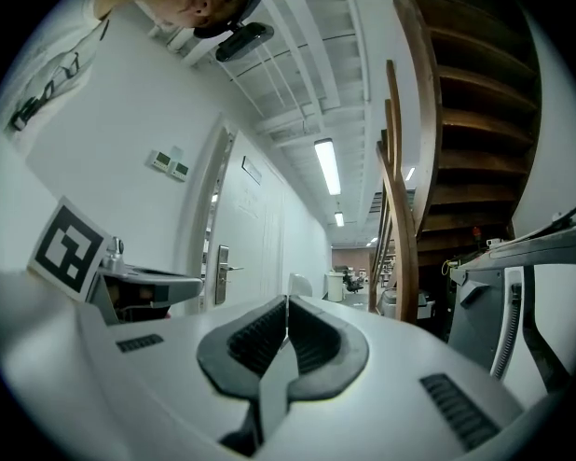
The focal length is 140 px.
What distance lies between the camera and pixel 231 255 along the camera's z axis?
85.4 cm

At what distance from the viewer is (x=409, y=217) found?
1002 mm

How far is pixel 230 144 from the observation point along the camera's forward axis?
35.39 inches

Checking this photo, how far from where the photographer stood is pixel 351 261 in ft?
12.928

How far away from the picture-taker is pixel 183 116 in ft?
1.860

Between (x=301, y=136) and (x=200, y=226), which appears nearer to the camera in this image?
(x=200, y=226)

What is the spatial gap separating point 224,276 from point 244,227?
0.381 m

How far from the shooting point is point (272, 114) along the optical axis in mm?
1187

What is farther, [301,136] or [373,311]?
[373,311]

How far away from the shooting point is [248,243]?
3.395 feet

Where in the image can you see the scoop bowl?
(300, 285)

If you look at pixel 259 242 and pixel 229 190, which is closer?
pixel 229 190

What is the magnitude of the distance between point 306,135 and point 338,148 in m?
0.723

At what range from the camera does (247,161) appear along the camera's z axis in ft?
3.397

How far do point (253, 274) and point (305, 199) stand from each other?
6.239 feet

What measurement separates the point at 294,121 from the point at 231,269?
4.487 feet

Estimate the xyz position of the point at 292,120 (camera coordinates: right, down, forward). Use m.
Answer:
(0.038, -1.033, 1.125)

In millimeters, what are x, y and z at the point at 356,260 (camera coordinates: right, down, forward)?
(2041, 910, 3904)
